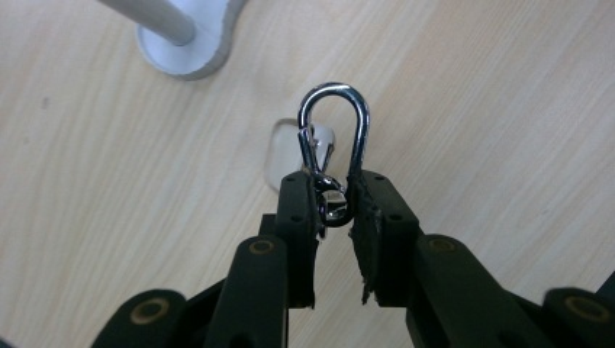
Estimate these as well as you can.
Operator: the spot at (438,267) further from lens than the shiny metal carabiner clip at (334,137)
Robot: nope
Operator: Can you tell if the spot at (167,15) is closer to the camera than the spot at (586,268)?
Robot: yep
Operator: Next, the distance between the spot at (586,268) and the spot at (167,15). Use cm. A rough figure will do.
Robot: approximately 31 centimeters
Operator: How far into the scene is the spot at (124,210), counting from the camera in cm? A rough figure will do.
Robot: approximately 24 centimeters
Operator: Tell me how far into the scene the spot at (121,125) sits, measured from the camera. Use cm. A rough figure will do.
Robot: approximately 23 centimeters
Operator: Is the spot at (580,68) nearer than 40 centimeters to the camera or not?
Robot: yep
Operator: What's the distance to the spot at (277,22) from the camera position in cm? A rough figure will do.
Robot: approximately 21 centimeters
